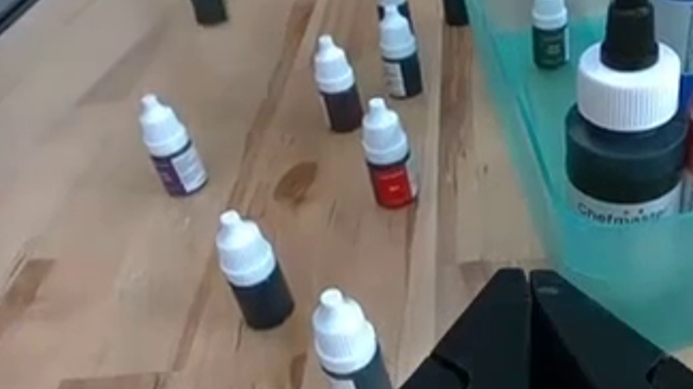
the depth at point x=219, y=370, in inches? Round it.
10in

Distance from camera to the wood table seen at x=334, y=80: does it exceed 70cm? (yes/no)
No

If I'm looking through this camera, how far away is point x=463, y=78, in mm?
369mm

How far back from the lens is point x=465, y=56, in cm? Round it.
39cm

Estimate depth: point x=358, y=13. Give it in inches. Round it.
18in

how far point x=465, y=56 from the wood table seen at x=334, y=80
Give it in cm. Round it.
9cm

